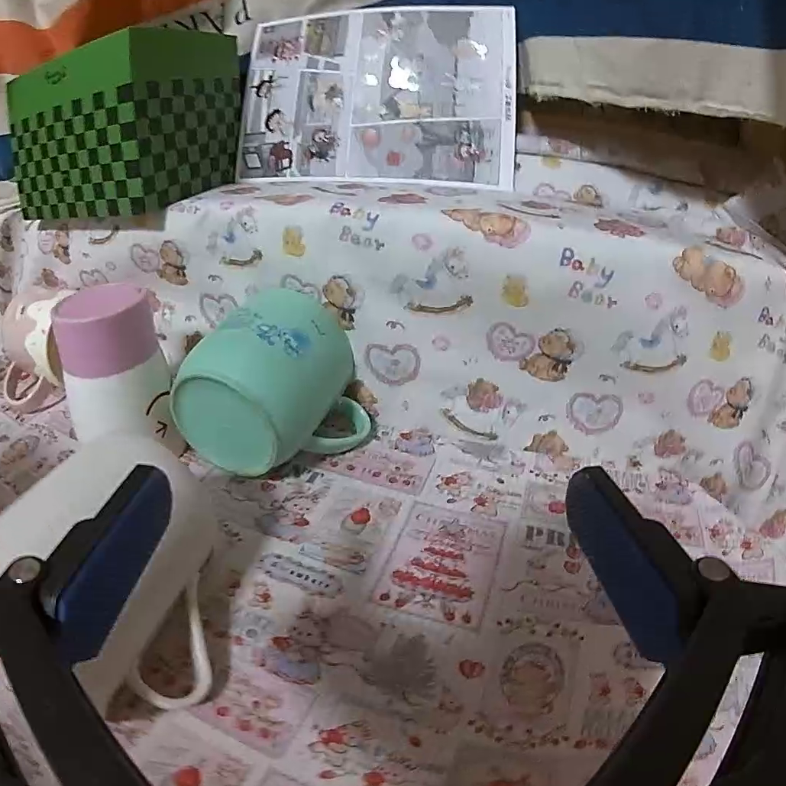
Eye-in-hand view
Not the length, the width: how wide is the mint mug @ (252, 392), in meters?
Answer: Close to 0.114 meters.
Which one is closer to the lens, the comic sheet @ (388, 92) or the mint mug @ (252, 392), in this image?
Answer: Closer: the mint mug
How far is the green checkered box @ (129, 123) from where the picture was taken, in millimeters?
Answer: Close to 253 millimeters.
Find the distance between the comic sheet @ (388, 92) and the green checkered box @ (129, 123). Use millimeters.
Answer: Somewhere around 192 millimeters.
